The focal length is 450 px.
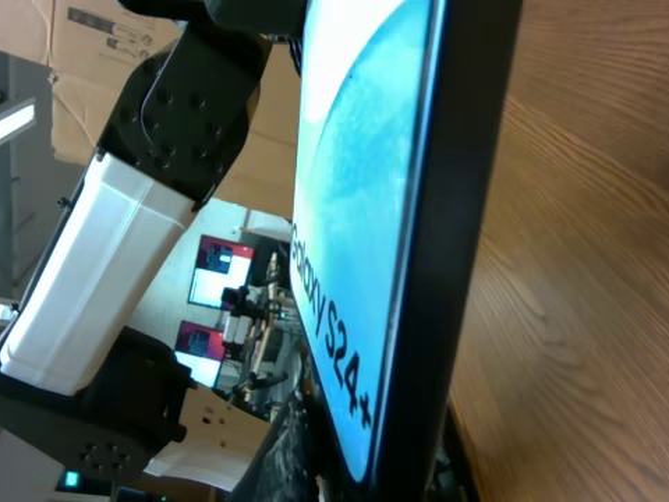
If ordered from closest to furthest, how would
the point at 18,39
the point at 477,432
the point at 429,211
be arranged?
the point at 429,211 < the point at 477,432 < the point at 18,39

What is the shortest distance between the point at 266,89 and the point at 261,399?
77.00 inches

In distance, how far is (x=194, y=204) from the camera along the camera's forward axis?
241 mm

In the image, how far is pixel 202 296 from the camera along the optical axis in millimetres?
3240

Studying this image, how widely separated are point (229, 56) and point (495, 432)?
0.473m

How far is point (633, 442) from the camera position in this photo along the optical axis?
0.343 m

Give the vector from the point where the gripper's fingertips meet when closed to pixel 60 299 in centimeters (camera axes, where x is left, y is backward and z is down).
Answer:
(16.4, -17.5, -0.6)

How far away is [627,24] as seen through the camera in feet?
1.502

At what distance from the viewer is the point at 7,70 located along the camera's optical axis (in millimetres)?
3715

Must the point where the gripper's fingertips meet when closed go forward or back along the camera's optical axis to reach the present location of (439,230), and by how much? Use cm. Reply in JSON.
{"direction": "back", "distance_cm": 4.8}

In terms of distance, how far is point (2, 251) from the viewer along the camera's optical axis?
4322 mm

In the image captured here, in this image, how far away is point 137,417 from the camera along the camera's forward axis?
0.335 meters

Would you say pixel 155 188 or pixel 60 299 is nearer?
pixel 155 188

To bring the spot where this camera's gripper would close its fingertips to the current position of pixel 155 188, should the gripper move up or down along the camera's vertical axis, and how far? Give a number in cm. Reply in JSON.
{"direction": "up", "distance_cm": 6.6}

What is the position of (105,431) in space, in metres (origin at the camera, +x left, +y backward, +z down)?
(0.160, -0.316, 0.126)

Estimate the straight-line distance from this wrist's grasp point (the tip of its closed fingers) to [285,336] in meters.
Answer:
2.416

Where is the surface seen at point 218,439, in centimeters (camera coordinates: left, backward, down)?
(9.6, -37.5, 15.6)

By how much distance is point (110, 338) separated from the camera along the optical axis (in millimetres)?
289

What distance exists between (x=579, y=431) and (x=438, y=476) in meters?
0.196

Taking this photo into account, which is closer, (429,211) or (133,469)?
(429,211)

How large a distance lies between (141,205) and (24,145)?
4923mm

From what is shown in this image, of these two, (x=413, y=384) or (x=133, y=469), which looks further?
(x=133, y=469)

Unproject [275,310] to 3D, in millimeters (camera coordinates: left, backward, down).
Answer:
(325, -2512, 327)

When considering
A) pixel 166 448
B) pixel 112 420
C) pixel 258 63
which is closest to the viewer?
pixel 258 63

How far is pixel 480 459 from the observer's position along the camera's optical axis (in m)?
0.516

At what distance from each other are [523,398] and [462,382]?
12.3 cm

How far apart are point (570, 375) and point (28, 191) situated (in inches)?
205.40
